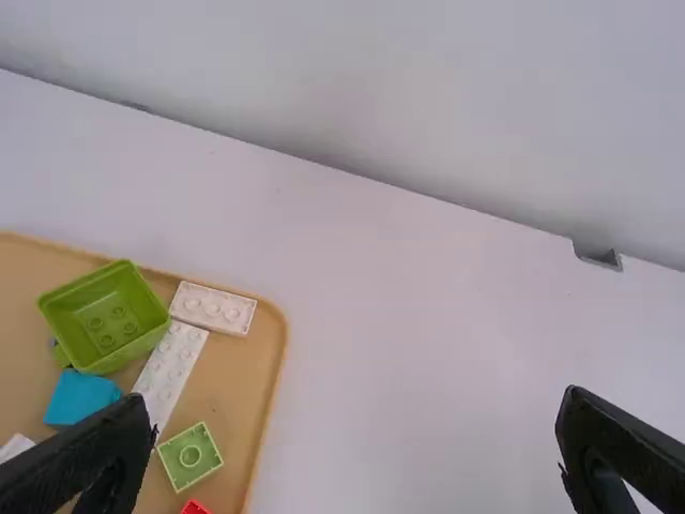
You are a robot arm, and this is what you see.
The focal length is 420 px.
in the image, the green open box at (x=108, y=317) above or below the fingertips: above
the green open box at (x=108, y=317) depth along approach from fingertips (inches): 7.3
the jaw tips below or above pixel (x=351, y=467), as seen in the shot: above
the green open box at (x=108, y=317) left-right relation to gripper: left
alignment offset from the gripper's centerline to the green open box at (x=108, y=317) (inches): 7.1 to the left, 3.9 down
